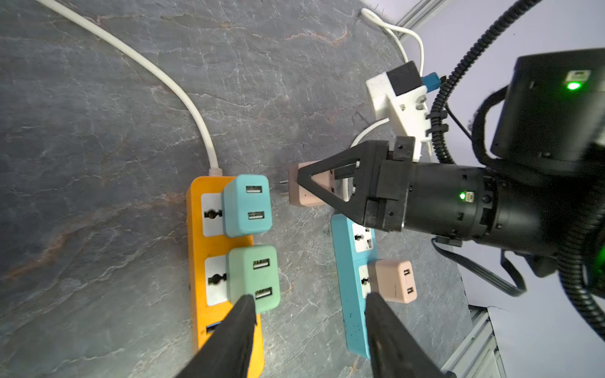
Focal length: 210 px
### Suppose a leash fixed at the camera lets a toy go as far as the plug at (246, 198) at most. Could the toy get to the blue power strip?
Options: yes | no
no

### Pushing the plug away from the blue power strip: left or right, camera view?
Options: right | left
left

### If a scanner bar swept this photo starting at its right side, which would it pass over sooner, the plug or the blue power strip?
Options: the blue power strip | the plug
the blue power strip

